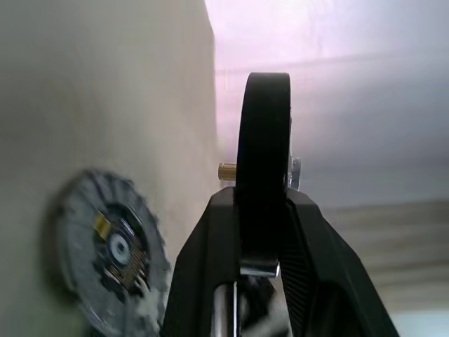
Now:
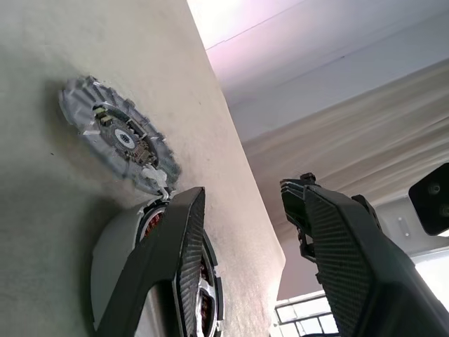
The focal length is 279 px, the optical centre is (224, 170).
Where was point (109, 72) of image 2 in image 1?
[139, 164]
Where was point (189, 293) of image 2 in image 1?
on the gripper
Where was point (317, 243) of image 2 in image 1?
on the gripper
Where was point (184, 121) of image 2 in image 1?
[186, 216]
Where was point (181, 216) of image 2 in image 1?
on the gripper
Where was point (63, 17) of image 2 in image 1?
[119, 107]
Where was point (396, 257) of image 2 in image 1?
on the gripper
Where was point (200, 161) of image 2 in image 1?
hidden
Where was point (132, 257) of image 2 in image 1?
on the gripper
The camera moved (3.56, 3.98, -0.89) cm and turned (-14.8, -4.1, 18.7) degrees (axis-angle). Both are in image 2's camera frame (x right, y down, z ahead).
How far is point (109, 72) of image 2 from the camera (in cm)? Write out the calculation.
Match in image 1: (139, 164)
Lens distortion: small
Without the rotation = (139, 164) rotated by (14.8, 4.1, -18.7) degrees = (149, 117)
Shift in y = 117 - 72 = 45 px
Pixels from centre = 117 - 170 = -53 px
Depth = (focal length * move down - pixels from centre * move ahead) / shift = (279 * 3.98 - (-53) * (-0.89)) / 45 = (1110.42 - 47.17) / 45 = 1063.25 / 45 = 23.6 cm
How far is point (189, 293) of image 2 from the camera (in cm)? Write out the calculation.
Match in image 1: it moves with the camera, so can't triangulate
Depth: about 7.0 cm
